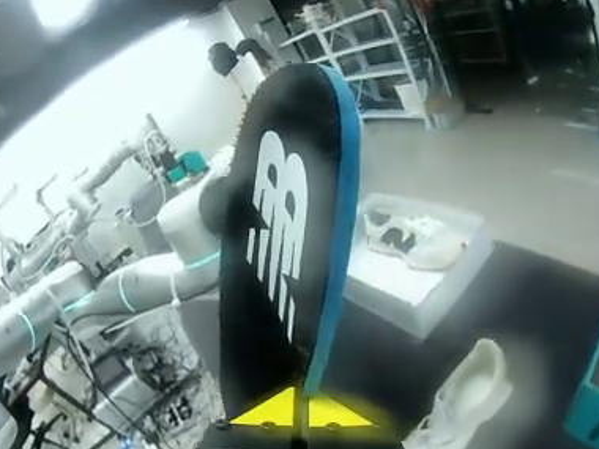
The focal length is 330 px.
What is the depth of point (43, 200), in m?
2.574
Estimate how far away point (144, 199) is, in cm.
325.2
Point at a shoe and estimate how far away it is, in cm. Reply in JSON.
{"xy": [423, 241], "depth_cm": 73.1}
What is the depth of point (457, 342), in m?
0.573
